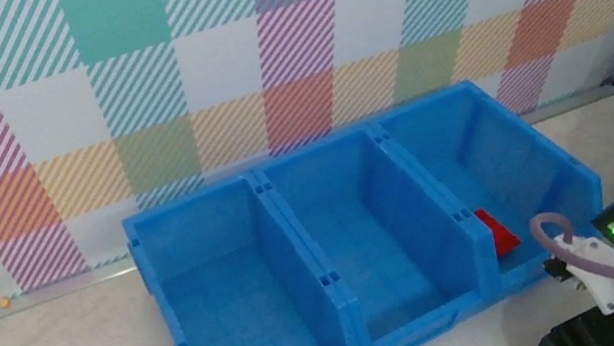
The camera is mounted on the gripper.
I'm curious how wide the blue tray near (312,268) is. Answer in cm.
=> Just about 24.8 cm.
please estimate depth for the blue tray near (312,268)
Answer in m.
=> 0.484 m from the camera.
